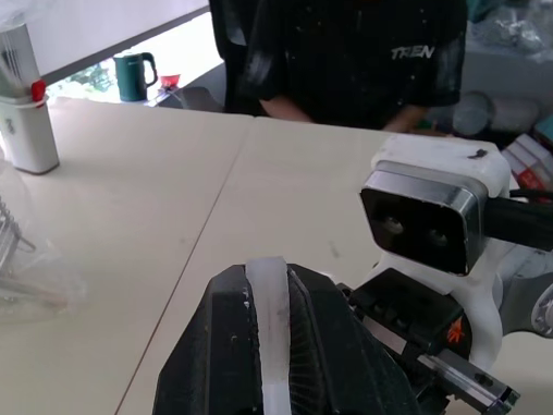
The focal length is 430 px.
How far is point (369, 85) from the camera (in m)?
0.950
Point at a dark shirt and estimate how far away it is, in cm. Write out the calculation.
Location: (354, 59)
Endpoints: (248, 56), (463, 56)
Size in pixels = 463 - 248 = 215 px
Physical size ~ 46.3 cm
Depth = focal length * physical size / size in pixels = 430 * 46.3 / 215 = 92.6 cm
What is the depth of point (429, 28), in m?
0.874
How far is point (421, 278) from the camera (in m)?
0.183
